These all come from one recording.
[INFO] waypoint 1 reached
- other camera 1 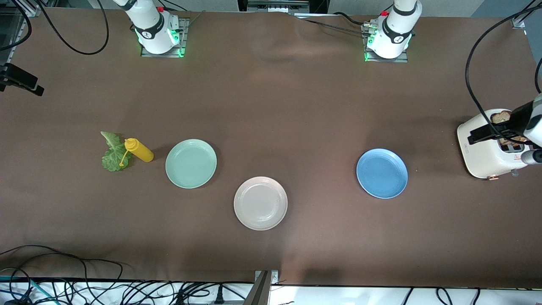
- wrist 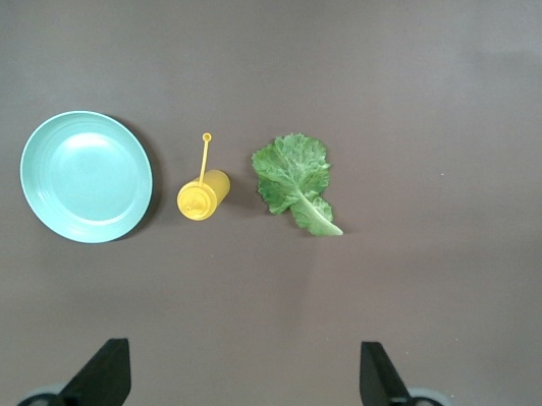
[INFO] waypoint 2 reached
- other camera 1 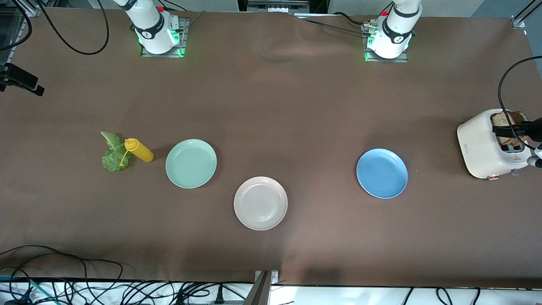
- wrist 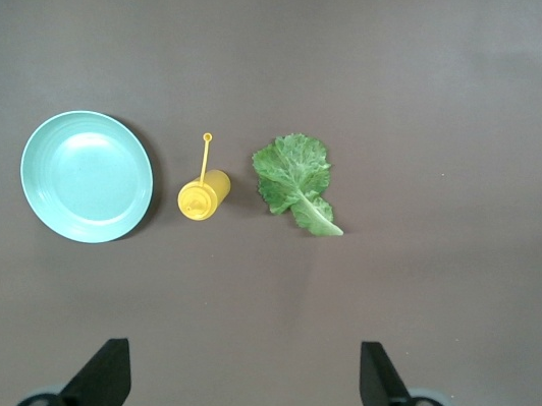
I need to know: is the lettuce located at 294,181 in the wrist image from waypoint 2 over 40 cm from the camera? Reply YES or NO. YES
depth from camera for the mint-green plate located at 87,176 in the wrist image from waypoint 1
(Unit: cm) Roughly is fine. 61 cm
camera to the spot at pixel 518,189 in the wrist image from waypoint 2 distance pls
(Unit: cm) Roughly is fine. 61 cm
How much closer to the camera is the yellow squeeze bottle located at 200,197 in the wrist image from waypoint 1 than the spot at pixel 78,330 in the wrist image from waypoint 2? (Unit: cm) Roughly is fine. 20 cm
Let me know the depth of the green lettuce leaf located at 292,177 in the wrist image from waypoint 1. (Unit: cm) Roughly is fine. 59 cm
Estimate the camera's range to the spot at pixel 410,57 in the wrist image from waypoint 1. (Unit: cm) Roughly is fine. 57 cm
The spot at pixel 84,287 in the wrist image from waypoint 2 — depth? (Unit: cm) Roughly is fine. 65 cm
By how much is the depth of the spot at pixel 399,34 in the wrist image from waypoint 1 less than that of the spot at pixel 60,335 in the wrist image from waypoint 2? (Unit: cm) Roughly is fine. 10 cm
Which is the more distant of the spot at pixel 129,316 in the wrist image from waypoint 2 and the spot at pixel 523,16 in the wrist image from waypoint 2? The spot at pixel 129,316 in the wrist image from waypoint 2
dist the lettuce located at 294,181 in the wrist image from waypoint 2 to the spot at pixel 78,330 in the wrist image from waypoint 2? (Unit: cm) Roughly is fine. 44 cm
